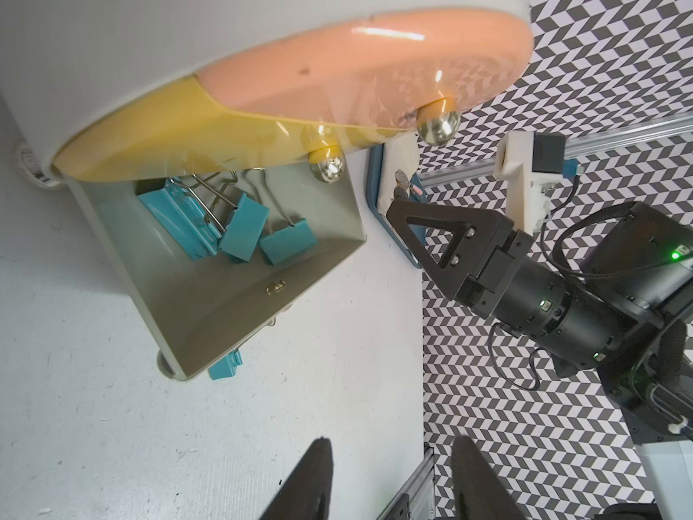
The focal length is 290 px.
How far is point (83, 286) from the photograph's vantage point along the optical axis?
20.1cm

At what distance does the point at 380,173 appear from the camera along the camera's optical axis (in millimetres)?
575

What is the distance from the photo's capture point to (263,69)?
76 mm

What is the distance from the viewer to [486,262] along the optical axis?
0.198m

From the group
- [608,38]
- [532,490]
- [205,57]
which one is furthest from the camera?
[532,490]

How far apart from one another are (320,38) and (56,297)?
21.6 cm

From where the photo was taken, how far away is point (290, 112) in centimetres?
10.0

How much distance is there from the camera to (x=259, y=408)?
1.002ft

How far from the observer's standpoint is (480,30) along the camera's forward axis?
85 millimetres

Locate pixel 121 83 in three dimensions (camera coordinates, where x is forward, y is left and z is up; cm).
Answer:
(8.3, 5.7, 4.2)

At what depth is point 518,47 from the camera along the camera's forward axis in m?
0.106

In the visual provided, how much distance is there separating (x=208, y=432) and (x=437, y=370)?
26.74 inches

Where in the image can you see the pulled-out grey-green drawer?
[207,315]

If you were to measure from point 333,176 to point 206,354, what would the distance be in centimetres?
12.6

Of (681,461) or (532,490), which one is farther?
(532,490)

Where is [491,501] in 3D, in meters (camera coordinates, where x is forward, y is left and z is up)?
(0.059, -0.032, -0.050)

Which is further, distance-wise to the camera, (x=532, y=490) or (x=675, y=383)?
(x=532, y=490)

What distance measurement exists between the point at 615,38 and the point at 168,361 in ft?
2.335
